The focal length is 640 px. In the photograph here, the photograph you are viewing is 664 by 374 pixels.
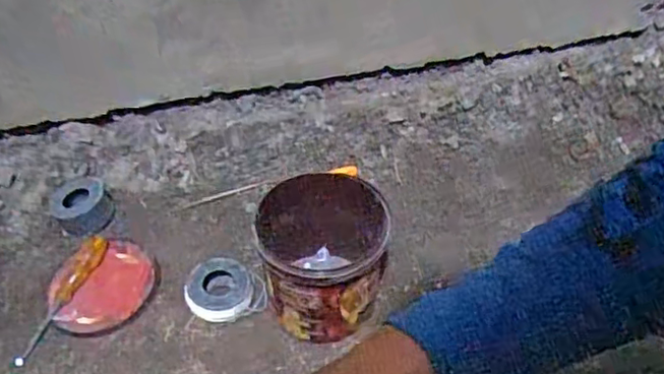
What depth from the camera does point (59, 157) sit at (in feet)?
3.422

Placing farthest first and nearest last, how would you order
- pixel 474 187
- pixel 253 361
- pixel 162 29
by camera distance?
pixel 474 187, pixel 162 29, pixel 253 361

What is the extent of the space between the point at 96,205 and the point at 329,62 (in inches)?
16.85

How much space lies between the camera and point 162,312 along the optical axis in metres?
0.855

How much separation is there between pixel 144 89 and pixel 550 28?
2.225 feet

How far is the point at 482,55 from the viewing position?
3.607 feet

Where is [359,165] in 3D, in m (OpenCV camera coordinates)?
(0.045, -0.035, 1.046)

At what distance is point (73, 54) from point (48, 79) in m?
0.065

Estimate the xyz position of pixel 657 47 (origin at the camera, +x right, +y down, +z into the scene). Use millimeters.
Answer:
(569, -245, 1129)

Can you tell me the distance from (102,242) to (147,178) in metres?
0.166

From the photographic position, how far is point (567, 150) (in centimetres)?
103.5

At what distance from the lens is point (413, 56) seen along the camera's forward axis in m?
1.074

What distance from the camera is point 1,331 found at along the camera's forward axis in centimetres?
84.4

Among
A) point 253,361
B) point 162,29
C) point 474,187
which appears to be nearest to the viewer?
point 253,361

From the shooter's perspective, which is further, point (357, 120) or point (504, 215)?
point (357, 120)

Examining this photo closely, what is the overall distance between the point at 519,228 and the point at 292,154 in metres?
0.377

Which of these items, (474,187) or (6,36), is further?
(474,187)

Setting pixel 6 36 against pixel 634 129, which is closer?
pixel 6 36

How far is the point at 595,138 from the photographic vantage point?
1046 millimetres

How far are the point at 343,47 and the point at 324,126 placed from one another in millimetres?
138

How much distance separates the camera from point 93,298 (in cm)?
86.3

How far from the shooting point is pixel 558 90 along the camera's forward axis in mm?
1114

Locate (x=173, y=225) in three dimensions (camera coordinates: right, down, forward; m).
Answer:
(-0.236, 0.057, 0.957)
